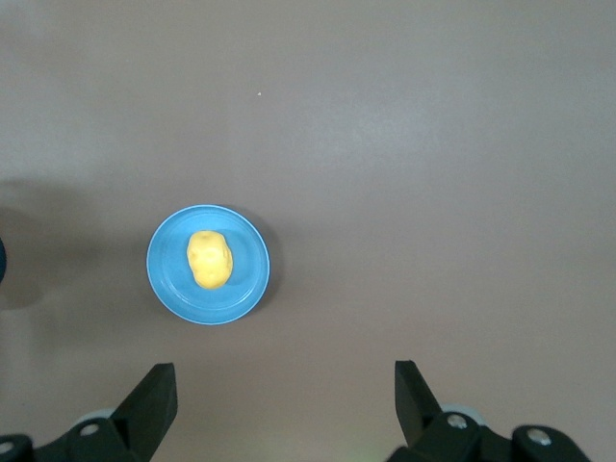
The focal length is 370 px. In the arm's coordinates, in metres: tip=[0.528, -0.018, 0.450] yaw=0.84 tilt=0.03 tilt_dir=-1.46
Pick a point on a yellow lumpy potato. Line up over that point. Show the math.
Yellow lumpy potato: at (210, 259)
Spot straight below the gripper: (306, 230)
Error right in the image ≈ -0.146 m
Error up in the image ≈ -0.036 m
Image right, in the arm's axes = (cos(yaw), sin(yaw)) = (cos(0.84), sin(0.84)) = (0.667, 0.745)
Image up, in the arm's axes = (-sin(yaw), cos(yaw)) = (-0.745, 0.667)
Move = error right × image right + error up × image up = -0.146 × (0.667, 0.745) + (-0.036) × (-0.745, 0.667) = (-0.071, -0.133) m
Goal = tip + move = (0.528, -0.018) + (-0.071, -0.133) = (0.457, -0.151) m
Length of the move = √((-0.071)² + (-0.133)²) = 0.151 m
Lined up already (within 0.02 m)? 0.151 ≥ 0.02, so no
